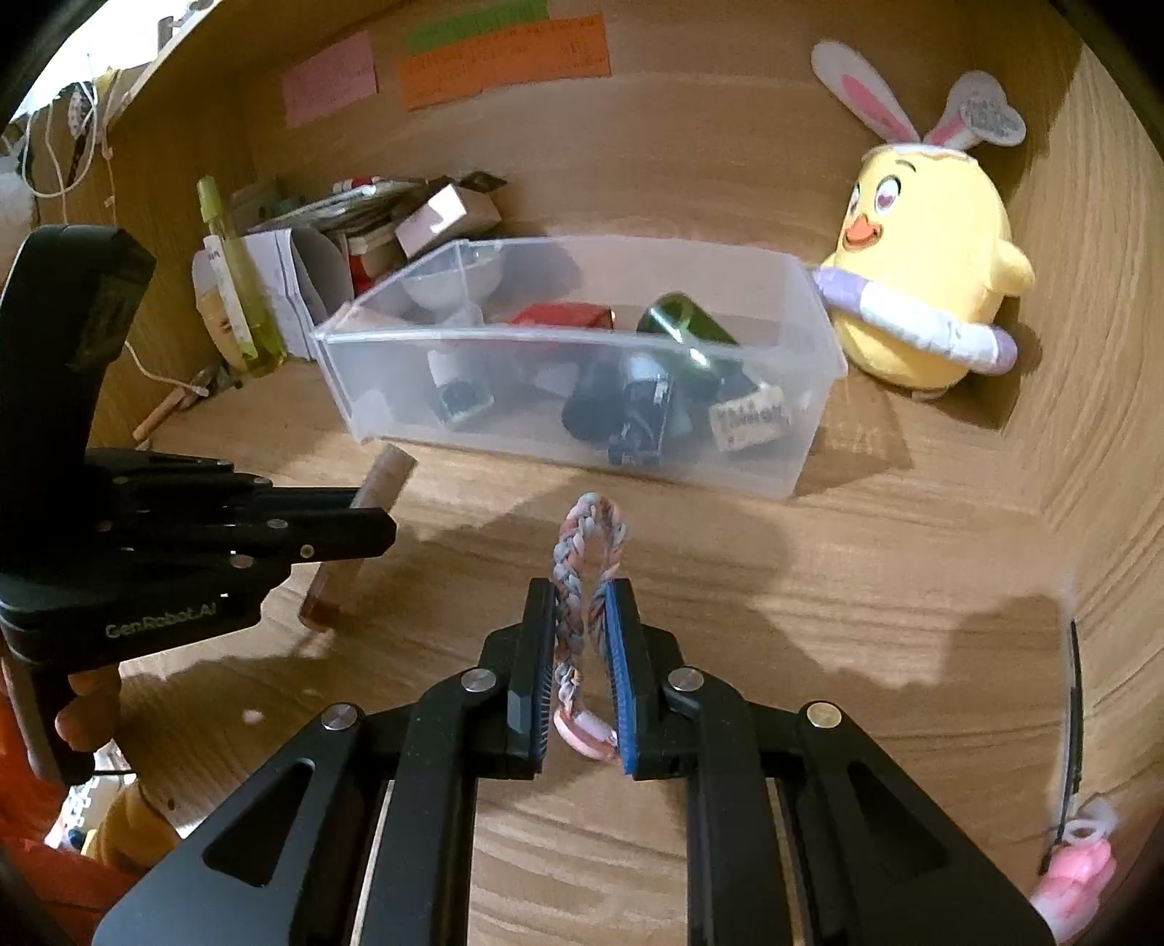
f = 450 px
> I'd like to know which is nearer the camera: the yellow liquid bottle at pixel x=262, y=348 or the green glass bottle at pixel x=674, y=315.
green glass bottle
